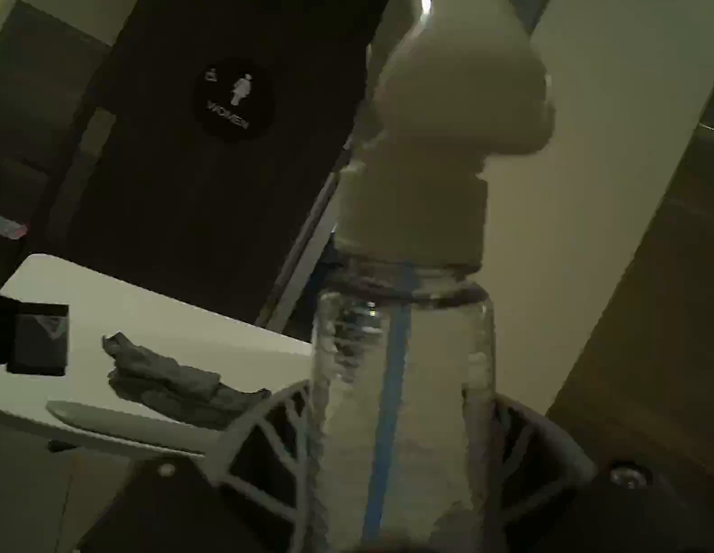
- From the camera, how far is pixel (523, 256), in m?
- 0.377 m
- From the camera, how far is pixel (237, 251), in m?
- 1.772 m
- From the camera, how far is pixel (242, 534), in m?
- 0.063 m
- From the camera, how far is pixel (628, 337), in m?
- 0.212 m
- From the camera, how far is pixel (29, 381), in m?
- 0.458 m
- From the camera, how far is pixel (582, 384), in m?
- 0.225 m
